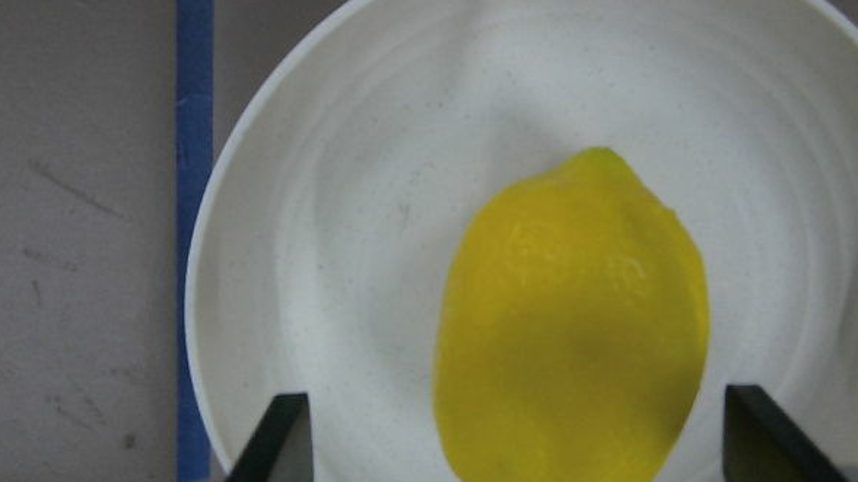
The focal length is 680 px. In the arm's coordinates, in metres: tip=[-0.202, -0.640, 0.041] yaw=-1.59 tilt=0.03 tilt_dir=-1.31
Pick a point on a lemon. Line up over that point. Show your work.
Lemon: at (574, 333)
Spot straight below the gripper: (512, 403)
Gap right in the image ≈ 0.011 m
Gap up in the image ≈ 0.024 m
Image right, in the arm's axes = (cos(yaw), sin(yaw)) = (cos(-1.59), sin(-1.59)) = (-0.019, -1.000)
Image up, in the arm's axes = (-sin(yaw), cos(yaw)) = (1.000, -0.019)
Move = gap right · image right + gap up · image up = 0.011 · (-0.019, -1.000) + 0.024 · (1.000, -0.019) = (0.024, -0.011) m
Target = tip + move = (-0.202, -0.640) + (0.024, -0.011) = (-0.178, -0.651) m
Distance to move = √(0.024² + (-0.011)²) = 0.026 m
Lined up before the move (within 0.02 m)? 0.026 ≥ 0.02, so no
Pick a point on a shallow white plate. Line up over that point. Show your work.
Shallow white plate: at (358, 174)
Spot straight below the gripper: (512, 403)
Gap right in the image ≈ -0.039 m
Gap up in the image ≈ 0.051 m
Image right, in the arm's axes = (cos(yaw), sin(yaw)) = (cos(-1.59), sin(-1.59)) = (-0.019, -1.000)
Image up, in the arm's axes = (-sin(yaw), cos(yaw)) = (1.000, -0.019)
Move = gap right · image right + gap up · image up = -0.039 · (-0.019, -1.000) + 0.051 · (1.000, -0.019) = (0.052, 0.038) m
Target = tip + move = (-0.202, -0.640) + (0.052, 0.038) = (-0.150, -0.602) m
Distance to move = √(0.052² + 0.038²) = 0.064 m
Lined up before the move (within 0.02 m)? 0.064 ≥ 0.02, so no
